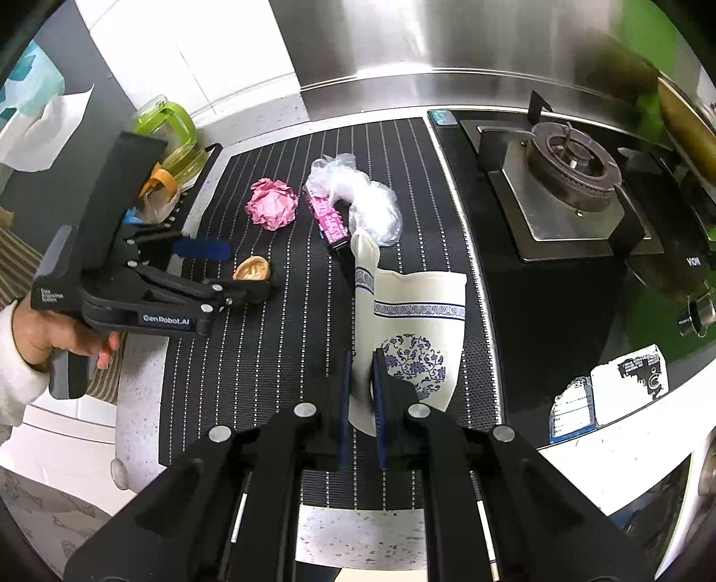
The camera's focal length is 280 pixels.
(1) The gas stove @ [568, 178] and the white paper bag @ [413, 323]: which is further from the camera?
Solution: The gas stove.
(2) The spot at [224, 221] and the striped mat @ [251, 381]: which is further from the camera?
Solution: The spot at [224, 221].
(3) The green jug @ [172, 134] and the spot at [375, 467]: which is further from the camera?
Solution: The green jug @ [172, 134].
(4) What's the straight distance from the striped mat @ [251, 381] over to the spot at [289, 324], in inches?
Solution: About 2.3 inches.
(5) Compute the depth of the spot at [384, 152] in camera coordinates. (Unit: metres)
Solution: It's roughly 0.301 metres from the lens.
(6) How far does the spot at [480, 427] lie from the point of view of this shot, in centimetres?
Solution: The camera is 16.0 centimetres from the spot at [480, 427].
